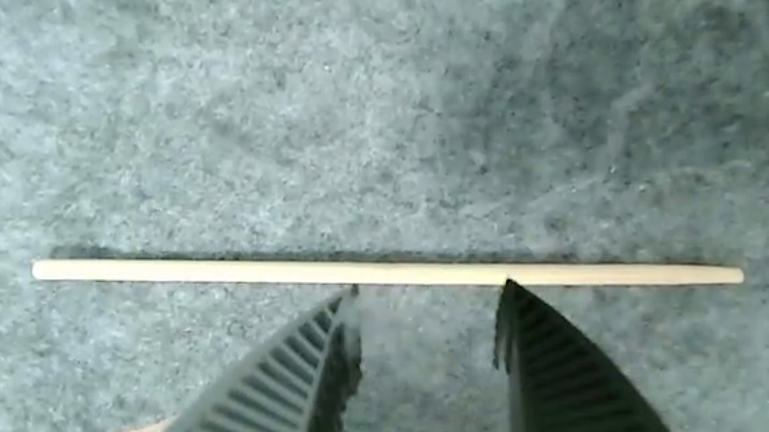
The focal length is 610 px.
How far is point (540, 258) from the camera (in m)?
0.171
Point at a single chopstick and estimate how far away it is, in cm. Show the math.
Location: (383, 272)
Edges: (33, 270), (743, 276)
Apparent size = sqrt((743 - 33)^2 + (276 - 270)^2) = 710 px
Real size ≈ 20.0 cm
Distance from the camera = focal length * real size / apparent size = 610 * 20.0 / 710 = 17.2 cm
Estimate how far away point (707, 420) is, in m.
0.204
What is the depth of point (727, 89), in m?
0.146
